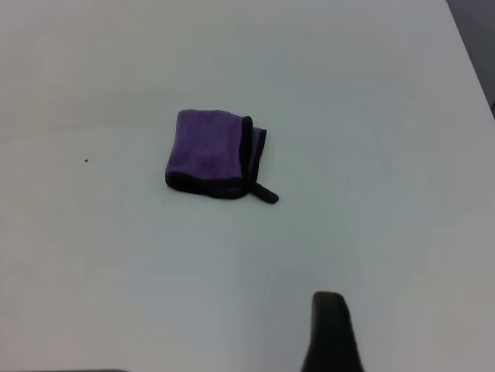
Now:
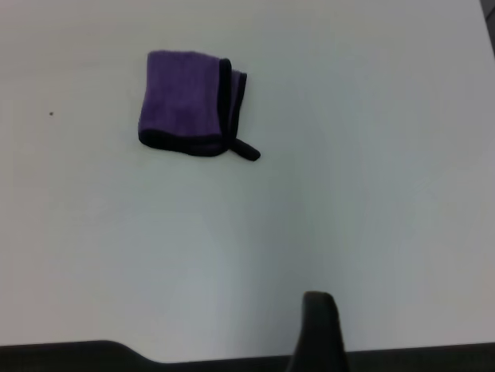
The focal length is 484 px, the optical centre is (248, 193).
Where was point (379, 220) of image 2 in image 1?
[397, 260]
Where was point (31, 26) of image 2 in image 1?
[77, 94]
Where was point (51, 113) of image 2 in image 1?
[85, 161]
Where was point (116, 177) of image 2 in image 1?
[141, 216]
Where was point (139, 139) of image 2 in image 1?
[166, 181]
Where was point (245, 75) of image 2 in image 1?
[264, 131]
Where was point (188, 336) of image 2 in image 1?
[203, 369]
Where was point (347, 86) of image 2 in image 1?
[358, 144]
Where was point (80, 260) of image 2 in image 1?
[99, 291]
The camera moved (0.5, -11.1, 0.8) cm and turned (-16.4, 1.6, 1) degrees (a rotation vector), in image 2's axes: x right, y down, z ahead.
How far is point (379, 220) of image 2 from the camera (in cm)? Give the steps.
In image 1: (397, 260)
Lens distortion: small
With the camera's turn undone = (397, 260) rotated by (16.4, -1.6, -1) degrees = (383, 118)
Disparity in y = 118 − 220 = -102 px
Pixels from centre = 118 − 193 = -75 px
Depth = (focal length × move down − pixels from centre × move ahead) / disparity = (484 × (-11.1) − (-75) × 0.8) / (-102) = (-5372.4 − (-60)) / (-102) = -5312.4 / (-102) = 52.1 cm
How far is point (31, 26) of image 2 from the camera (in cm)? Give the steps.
In image 1: (77, 94)
Lens distortion: small
With the camera's turn undone = (77, 94) rotated by (16.4, -1.6, -1) degrees = (39, -62)
Disparity in y = -62 − 26 = -88 px
Pixels from centre = -62 − 193 = -255 px
Depth = (focal length × move down − pixels from centre × move ahead) / disparity = (484 × (-11.1) − (-255) × 0.8) / (-88) = (-5372.4 − (-204)) / (-88) = -5168.4 / (-88) = 58.7 cm
